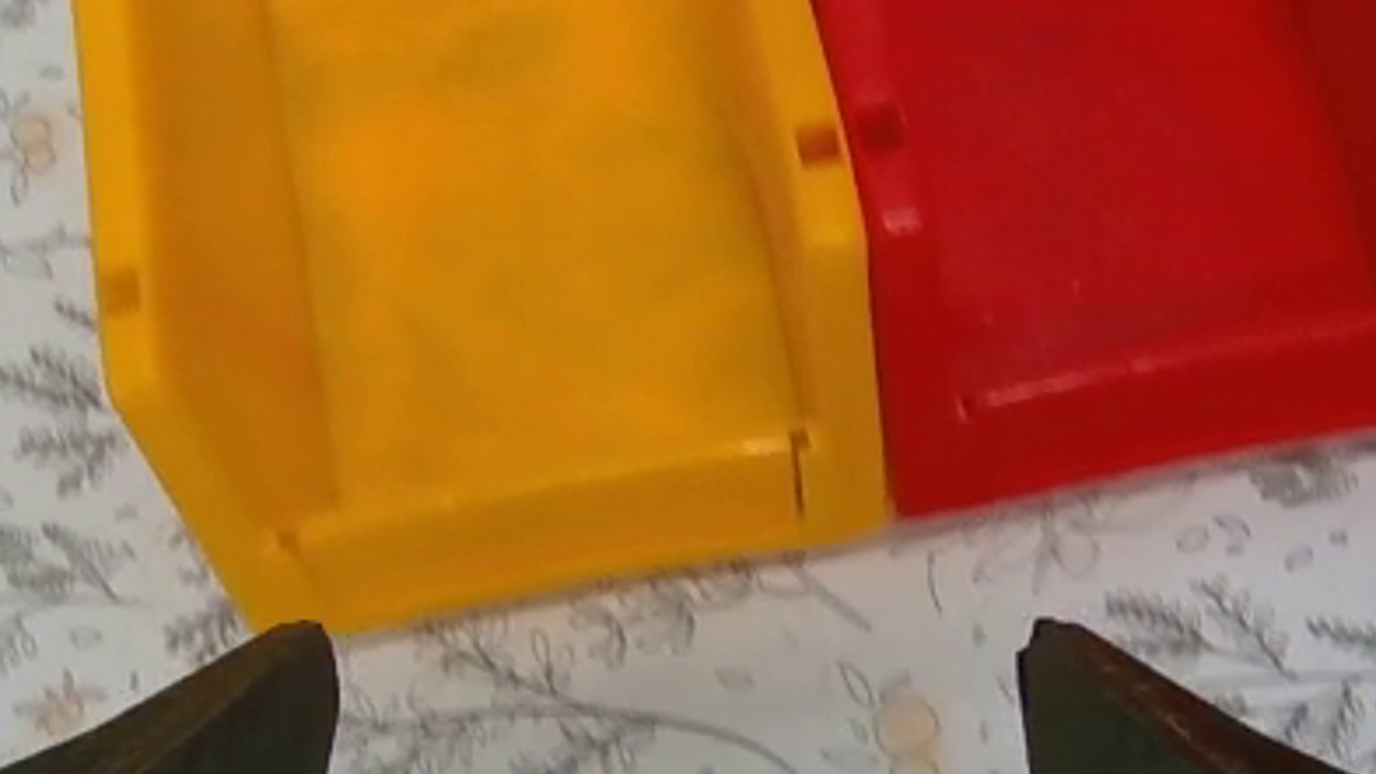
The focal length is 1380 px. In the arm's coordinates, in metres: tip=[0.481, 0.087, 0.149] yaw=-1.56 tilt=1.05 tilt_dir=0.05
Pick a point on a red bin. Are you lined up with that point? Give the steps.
Red bin: at (1234, 54)
Spot straight below the gripper: (727, 693)
Offset right in the picture ≈ 0.108 m
Offset up in the picture ≈ 0.135 m
Picture right, in the arm's axes = (cos(yaw), sin(yaw)) = (cos(-1.56), sin(-1.56)) = (0.011, -1.000)
Picture up, in the arm's axes = (-sin(yaw), cos(yaw)) = (1.000, 0.011)
Move = offset right × picture right + offset up × picture up = 0.108 × (0.011, -1.000) + 0.135 × (1.000, 0.011) = (0.136, -0.107) m
New position = tip + move = (0.481, 0.087) + (0.136, -0.107) = (0.617, -0.020) m
Length of the move = √(0.136² + (-0.107)²) = 0.173 m
Lined up (within 0.02 m)? 0.173 ≥ 0.02, so no
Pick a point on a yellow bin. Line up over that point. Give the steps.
Yellow bin: at (481, 236)
Spot straight below the gripper: (727, 693)
Offset right in the picture ≈ -0.052 m
Offset up in the picture ≈ 0.097 m
Picture right, in the arm's axes = (cos(yaw), sin(yaw)) = (cos(-1.56), sin(-1.56)) = (0.011, -1.000)
Picture up, in the arm's axes = (-sin(yaw), cos(yaw)) = (1.000, 0.011)
Move = offset right × picture right + offset up × picture up = -0.052 × (0.011, -1.000) + 0.097 × (1.000, 0.011) = (0.096, 0.053) m
New position = tip + move = (0.481, 0.087) + (0.096, 0.053) = (0.577, 0.140) m
Length of the move = √(0.096² + 0.053²) = 0.110 m
Lined up already (within 0.02 m)? 0.110 ≥ 0.02, so no
